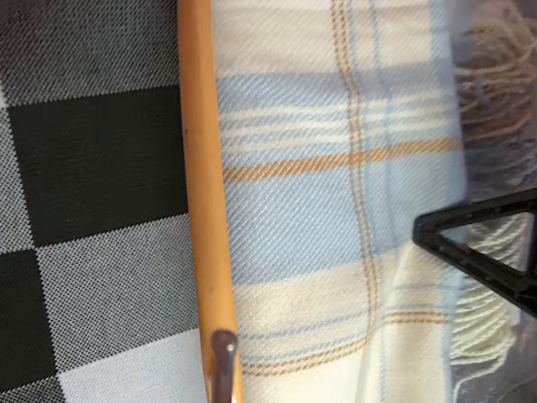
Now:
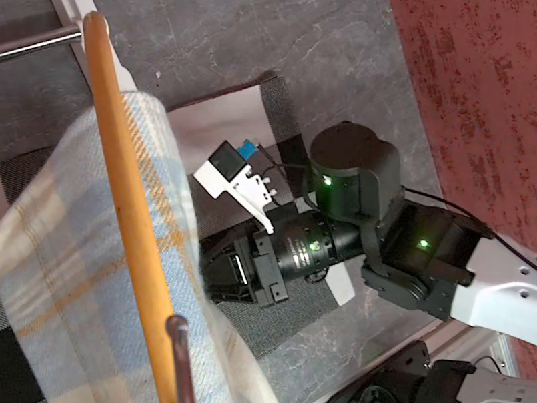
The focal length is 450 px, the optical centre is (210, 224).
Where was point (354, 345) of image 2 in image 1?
[492, 391]
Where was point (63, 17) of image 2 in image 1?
out of view
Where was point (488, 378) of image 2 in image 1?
out of view
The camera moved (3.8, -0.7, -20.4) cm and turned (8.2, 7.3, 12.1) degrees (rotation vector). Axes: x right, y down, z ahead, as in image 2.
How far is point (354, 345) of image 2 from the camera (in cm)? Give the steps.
In image 1: (492, 391)
Lens distortion: small, but non-square pixels can throw off triangulation
Estimated depth ≈ 63.4 cm
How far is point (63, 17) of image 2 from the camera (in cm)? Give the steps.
In image 1: out of view, so can't triangulate
Estimated depth ≈ 47.1 cm
